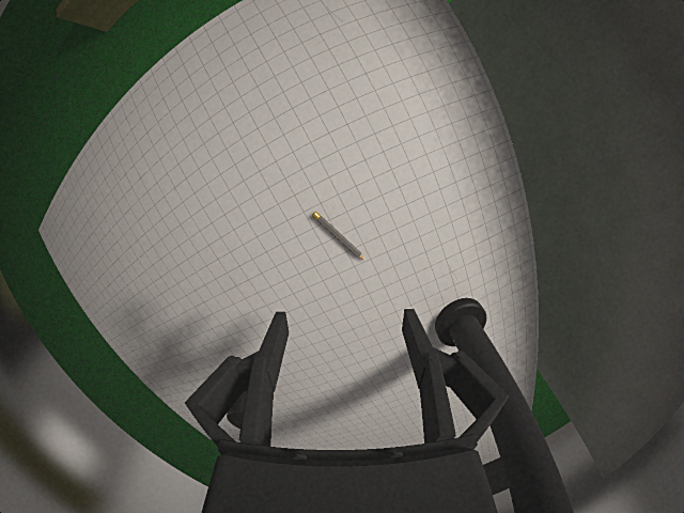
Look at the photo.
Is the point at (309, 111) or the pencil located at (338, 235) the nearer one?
The point at (309, 111).

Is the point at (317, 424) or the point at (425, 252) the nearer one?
The point at (425, 252).

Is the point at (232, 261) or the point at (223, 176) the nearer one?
The point at (223, 176).

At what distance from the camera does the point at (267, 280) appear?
37.6 cm.

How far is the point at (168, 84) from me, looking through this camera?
25.8 cm.

